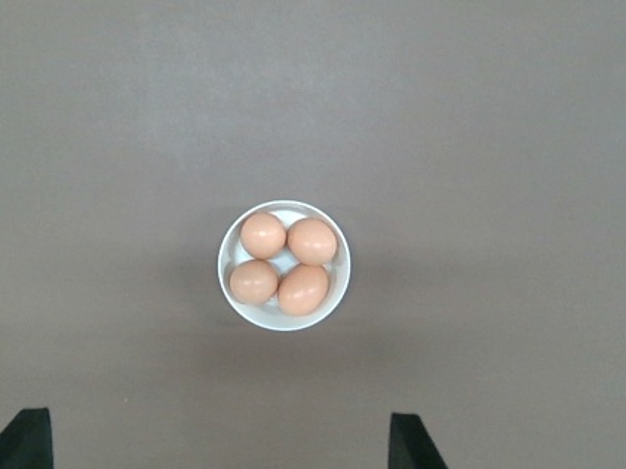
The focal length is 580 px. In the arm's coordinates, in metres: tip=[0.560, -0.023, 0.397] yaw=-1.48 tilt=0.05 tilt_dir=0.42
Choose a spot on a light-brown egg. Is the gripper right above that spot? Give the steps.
Light-brown egg: pixel (254, 279)
Spot straight below the gripper: (253, 255)
Gap right in the image ≈ 0.000 m
Gap up in the image ≈ -0.022 m
Image right, in the arm's axes = (cos(yaw), sin(yaw)) = (cos(-1.48), sin(-1.48)) = (0.091, -0.996)
Image up, in the arm's axes = (-sin(yaw), cos(yaw)) = (0.996, 0.091)
Move = gap right × image right + gap up × image up = 0.000 × (0.091, -0.996) + (-0.022) × (0.996, 0.091) = (-0.022, -0.002) m
New position = tip + move = (0.560, -0.023) + (-0.022, -0.002) = (0.538, -0.025) m
Length of the move = √((-0.022)² + (-0.002)²) = 0.022 m
Lined up (within 0.02 m)? 0.022 ≥ 0.02, so no
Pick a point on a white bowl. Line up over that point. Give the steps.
White bowl: pixel (267, 316)
Spot straight below the gripper: (253, 255)
Gap right in the image ≈ 0.012 m
Gap up in the image ≈ -0.059 m
Image right, in the arm's axes = (cos(yaw), sin(yaw)) = (cos(-1.48), sin(-1.48)) = (0.091, -0.996)
Image up, in the arm's axes = (-sin(yaw), cos(yaw)) = (0.996, 0.091)
Move = gap right × image right + gap up × image up = 0.012 × (0.091, -0.996) + (-0.059) × (0.996, 0.091) = (-0.058, -0.017) m
New position = tip + move = (0.560, -0.023) + (-0.058, -0.017) = (0.502, -0.040) m
Length of the move = √((-0.058)² + (-0.017)²) = 0.060 m
Lined up already (within 0.02 m)? 0.060 ≥ 0.02, so no
